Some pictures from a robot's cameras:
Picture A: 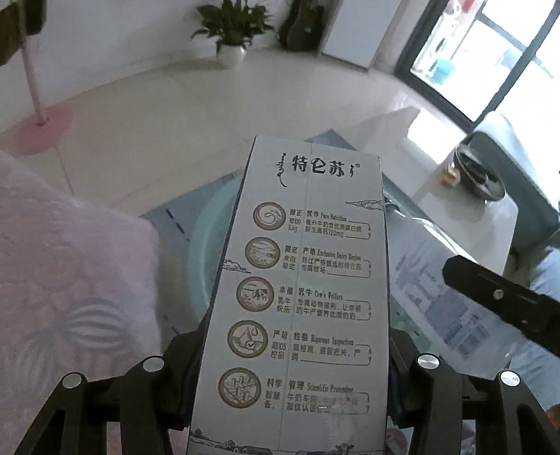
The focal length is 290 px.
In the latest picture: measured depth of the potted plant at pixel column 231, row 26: 1.401 metres
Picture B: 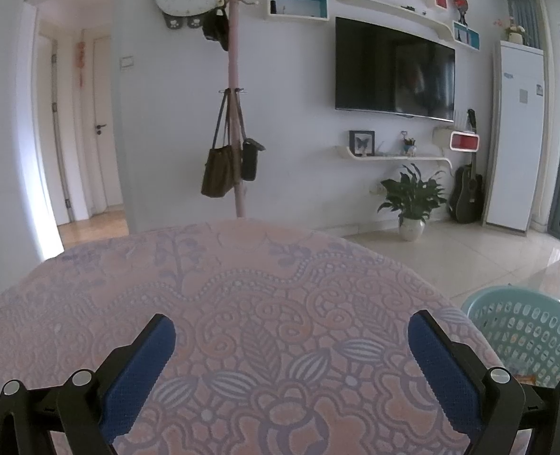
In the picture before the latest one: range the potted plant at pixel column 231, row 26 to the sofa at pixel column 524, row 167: 1.827 metres
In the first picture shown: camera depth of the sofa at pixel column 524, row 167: 1.134 metres
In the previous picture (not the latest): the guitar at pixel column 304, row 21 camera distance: 1.918 metres
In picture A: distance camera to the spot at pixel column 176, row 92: 1.404 metres
